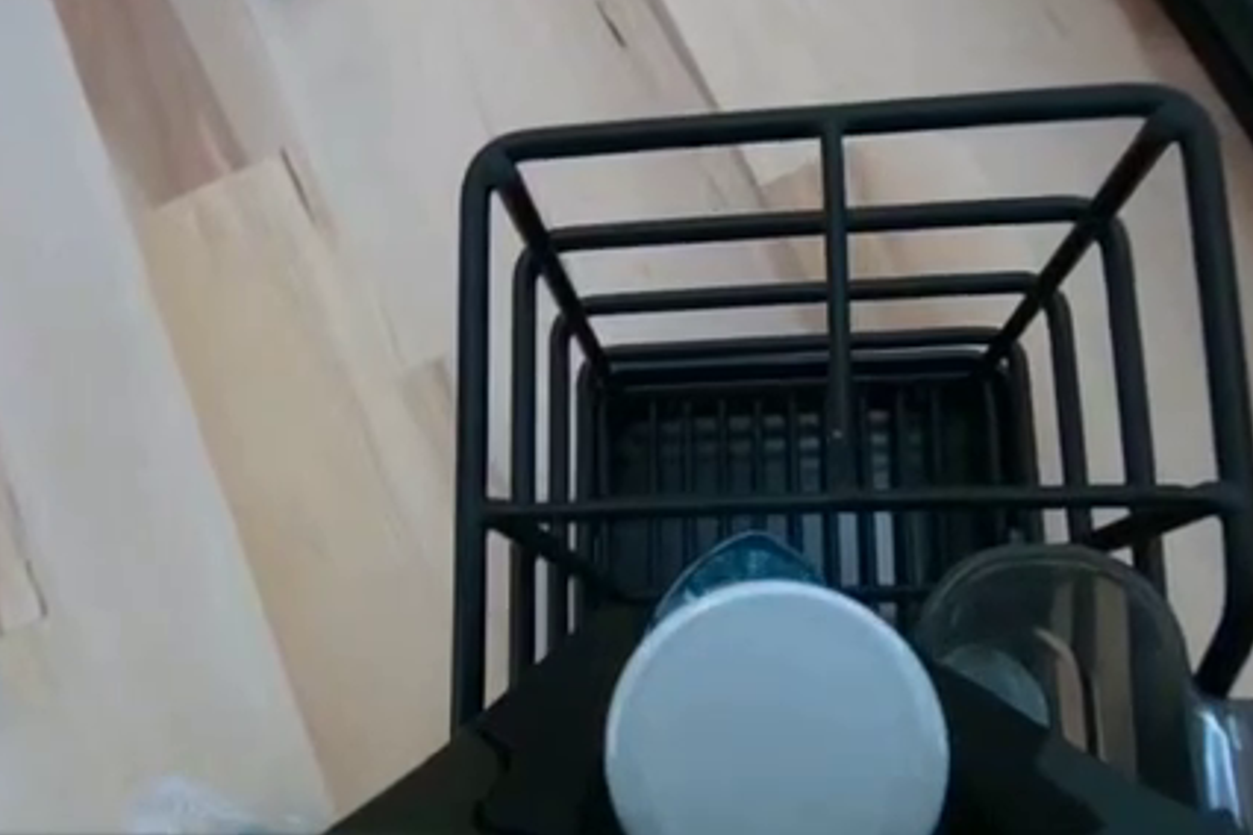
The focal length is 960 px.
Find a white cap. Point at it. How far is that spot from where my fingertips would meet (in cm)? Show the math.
Where the fingertips would meet: at (733, 647), depth ≈ 10.9 cm
White cap: at (777, 757), depth ≈ 6.3 cm
Ahead = object depth - fingertip depth = 6.3 - 10.9 = -4.6 cm
Right of the fingertips ≈ -0.1 cm
Down from the fingertips ≈ 0.0 cm
Distance = √(ahead² + right² + down²) = √((-4.6)² + (-0.1)² + 0.0²) = 4.6 cm
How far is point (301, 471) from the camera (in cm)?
20.2
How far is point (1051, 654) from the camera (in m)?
0.105
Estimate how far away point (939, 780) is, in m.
0.063
